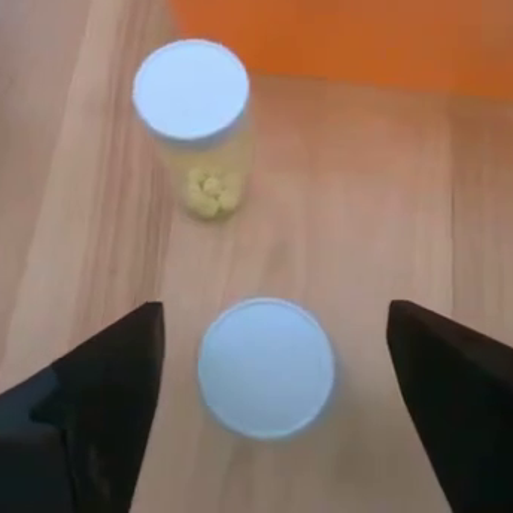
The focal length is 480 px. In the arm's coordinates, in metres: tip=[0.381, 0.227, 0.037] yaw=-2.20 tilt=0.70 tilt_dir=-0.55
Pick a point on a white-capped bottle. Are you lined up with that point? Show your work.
White-capped bottle: pixel (267, 367)
Where the gripper would land if it went straight down: (288, 328)
Offset right in the image ≈ -0.005 m
Offset up in the image ≈ -0.011 m
Image right, in the arm's axes = (cos(yaw), sin(yaw)) = (cos(-2.20), sin(-2.20)) = (-0.589, -0.808)
Image up, in the arm's axes = (-sin(yaw), cos(yaw)) = (0.808, -0.589)
Move = offset right × image right + offset up × image up = -0.005 × (-0.589, -0.808) + (-0.011) × (0.808, -0.589) = (-0.006, 0.011) m
New position = tip + move = (0.381, 0.227) + (-0.006, 0.011) = (0.375, 0.238) m
Length of the move = √((-0.006)² + 0.011²) = 0.013 m
Lined up (within 0.02 m)? 0.013 < 0.02, so yes
